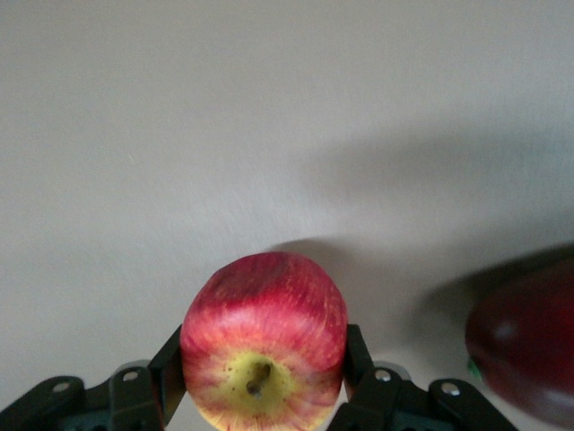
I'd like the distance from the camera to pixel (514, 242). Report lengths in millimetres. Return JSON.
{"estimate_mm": 164}
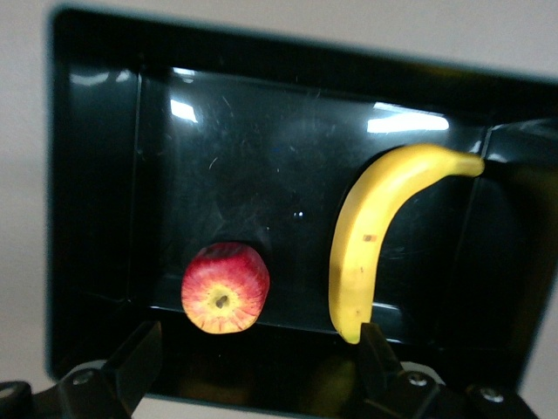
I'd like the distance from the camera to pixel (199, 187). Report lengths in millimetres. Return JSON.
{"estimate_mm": 297}
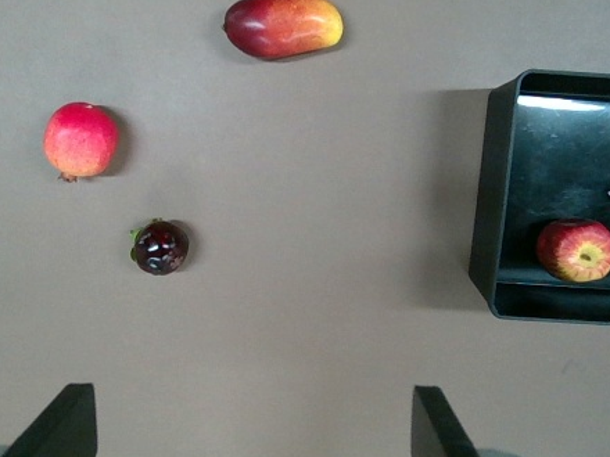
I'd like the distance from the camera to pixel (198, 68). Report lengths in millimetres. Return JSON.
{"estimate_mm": 590}
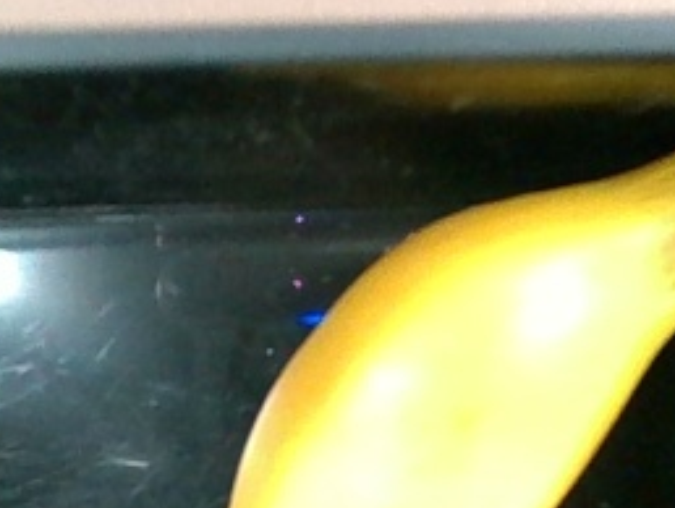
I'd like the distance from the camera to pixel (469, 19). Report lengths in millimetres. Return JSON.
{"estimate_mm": 184}
